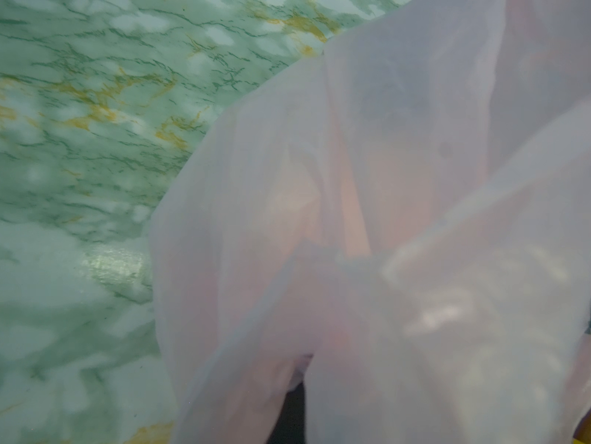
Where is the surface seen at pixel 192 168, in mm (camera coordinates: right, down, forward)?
(-60, -30, 151)

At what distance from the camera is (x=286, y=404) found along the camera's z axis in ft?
0.223

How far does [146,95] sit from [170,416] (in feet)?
0.530

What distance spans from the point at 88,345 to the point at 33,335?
0.021m

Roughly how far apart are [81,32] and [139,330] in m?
0.155

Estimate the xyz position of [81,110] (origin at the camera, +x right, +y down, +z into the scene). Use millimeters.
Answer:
(-113, -56, 138)

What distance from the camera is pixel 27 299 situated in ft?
0.403

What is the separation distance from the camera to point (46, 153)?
13.1 cm

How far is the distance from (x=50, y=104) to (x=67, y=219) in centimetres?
5.7

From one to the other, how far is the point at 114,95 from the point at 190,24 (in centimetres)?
6.7

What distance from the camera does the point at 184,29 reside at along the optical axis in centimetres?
16.2

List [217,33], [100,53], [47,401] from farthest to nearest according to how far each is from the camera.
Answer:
[217,33]
[100,53]
[47,401]

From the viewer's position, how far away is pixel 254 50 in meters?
0.178

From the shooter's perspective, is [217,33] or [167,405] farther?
[217,33]

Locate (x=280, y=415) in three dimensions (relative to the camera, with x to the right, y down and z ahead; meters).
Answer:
(-0.003, 0.049, 0.071)

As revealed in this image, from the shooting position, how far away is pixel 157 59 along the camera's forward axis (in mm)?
154

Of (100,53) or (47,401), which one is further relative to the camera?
(100,53)

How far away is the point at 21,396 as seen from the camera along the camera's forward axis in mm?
119

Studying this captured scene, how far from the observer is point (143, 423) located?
0.426ft

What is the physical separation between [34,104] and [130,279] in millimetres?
95

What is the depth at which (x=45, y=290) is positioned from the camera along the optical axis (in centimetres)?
12.5

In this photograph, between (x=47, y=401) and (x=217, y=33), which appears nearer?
(x=47, y=401)

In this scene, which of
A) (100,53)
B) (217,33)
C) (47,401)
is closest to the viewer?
(47,401)
